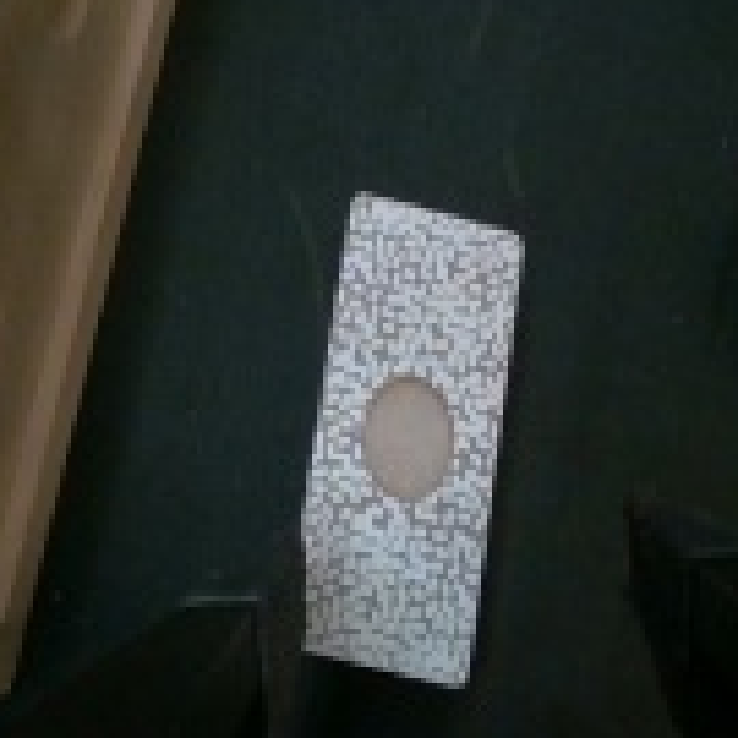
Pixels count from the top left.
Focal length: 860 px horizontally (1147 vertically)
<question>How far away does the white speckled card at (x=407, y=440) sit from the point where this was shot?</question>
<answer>17.8 cm, roughly.</answer>
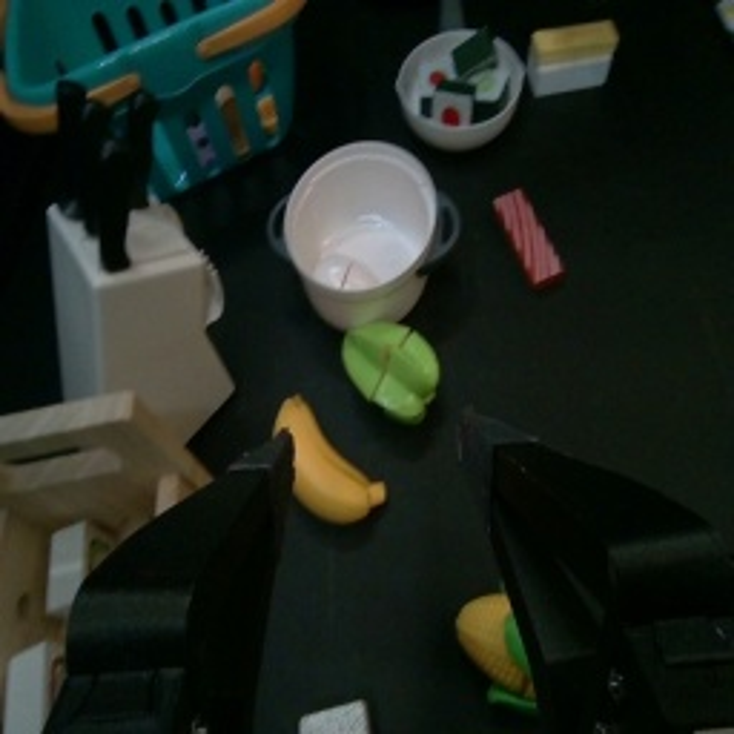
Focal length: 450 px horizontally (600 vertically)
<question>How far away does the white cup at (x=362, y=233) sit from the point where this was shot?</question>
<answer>40.0 cm, roughly.</answer>
